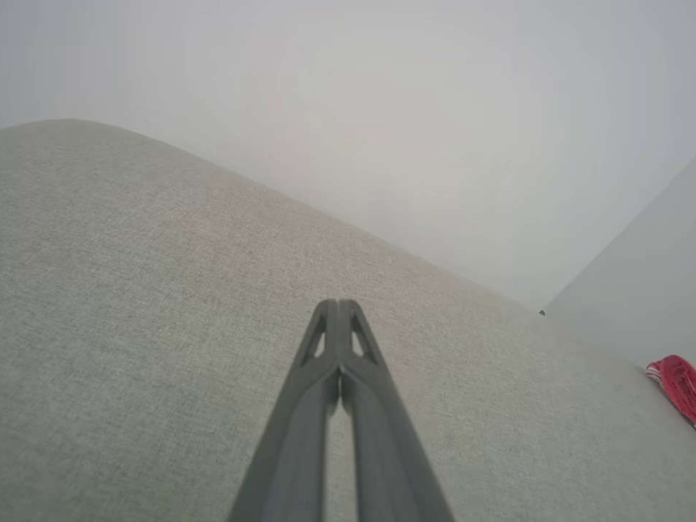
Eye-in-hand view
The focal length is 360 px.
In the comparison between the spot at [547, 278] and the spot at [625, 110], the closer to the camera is the spot at [625, 110].
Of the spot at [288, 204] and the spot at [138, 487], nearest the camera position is the spot at [138, 487].
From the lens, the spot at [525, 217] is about 67.1 centimetres away.
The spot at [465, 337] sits 33.9 centimetres from the camera.
